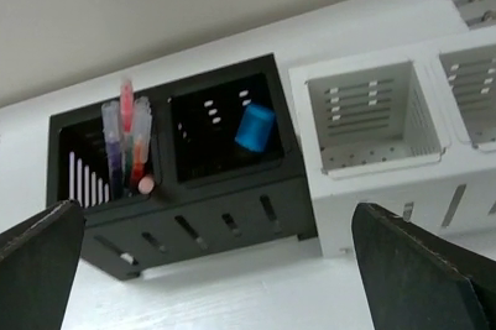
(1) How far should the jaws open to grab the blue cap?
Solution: About 26 millimetres across.
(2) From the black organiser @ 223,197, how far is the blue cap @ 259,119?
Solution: About 78 millimetres.
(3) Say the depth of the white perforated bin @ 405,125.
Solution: About 398 millimetres from the camera.
